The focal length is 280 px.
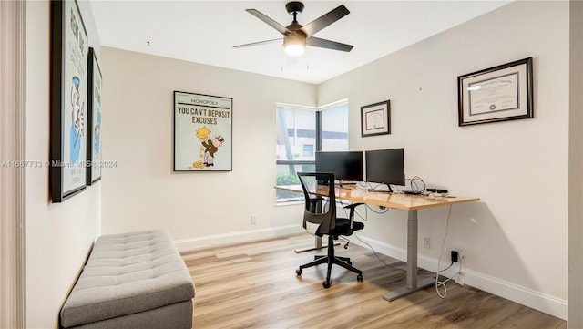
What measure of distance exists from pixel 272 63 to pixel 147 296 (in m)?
3.06

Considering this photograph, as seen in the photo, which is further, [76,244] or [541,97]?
[541,97]

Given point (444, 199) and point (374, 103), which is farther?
point (374, 103)

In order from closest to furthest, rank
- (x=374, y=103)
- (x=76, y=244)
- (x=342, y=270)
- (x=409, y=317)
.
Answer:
(x=76, y=244), (x=409, y=317), (x=342, y=270), (x=374, y=103)

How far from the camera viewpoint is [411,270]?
8.16 feet

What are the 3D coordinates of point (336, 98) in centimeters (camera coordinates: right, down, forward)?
(69, -100, 429)

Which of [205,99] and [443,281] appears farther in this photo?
[205,99]

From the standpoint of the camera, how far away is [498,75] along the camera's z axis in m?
2.38

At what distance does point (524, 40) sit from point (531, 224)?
4.80 ft

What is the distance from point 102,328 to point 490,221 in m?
2.91

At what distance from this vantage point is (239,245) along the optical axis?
383 centimetres

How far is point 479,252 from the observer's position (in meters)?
2.54

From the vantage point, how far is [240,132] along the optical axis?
13.2ft

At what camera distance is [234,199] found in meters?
3.98

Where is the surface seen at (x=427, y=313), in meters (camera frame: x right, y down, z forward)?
(1.03, 1.12, 2.12)

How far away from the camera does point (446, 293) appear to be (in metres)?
2.44

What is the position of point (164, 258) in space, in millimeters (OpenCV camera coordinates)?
(-895, 661, 1979)

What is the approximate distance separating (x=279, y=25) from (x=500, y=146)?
2.10 meters

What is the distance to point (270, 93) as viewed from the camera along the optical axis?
4270 mm

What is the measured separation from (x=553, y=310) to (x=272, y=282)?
2.19 meters

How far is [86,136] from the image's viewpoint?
1.90 meters

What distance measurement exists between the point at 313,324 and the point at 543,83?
2477 millimetres

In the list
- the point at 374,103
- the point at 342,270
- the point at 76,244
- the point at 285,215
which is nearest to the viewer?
the point at 76,244
